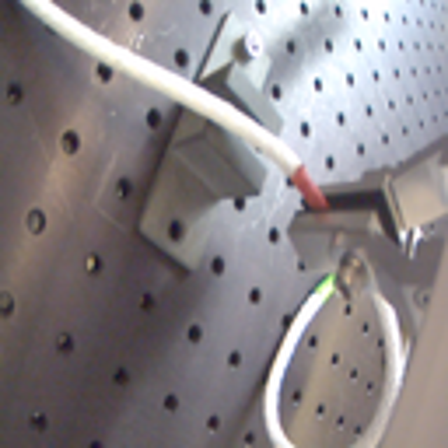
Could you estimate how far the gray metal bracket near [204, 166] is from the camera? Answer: 137 mm.
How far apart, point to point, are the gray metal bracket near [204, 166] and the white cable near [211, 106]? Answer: 26 mm.
